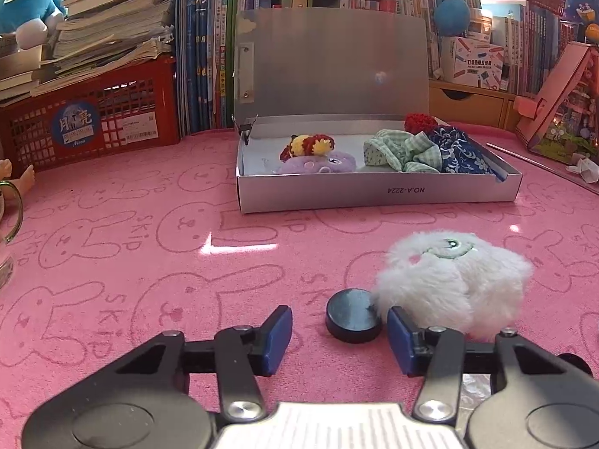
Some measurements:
Suppose another picture is butted against this photo's right edge. Is the white fluffy toy nearer that shared border than the opposite edge?
Answer:
Yes.
A speaker who always confuses left and right asks for 'the left one' of the white fluffy toy and the black cap at 354,321 in this picture. Which do they actually want, the black cap at 354,321 or the white fluffy toy?
Answer:
The white fluffy toy.
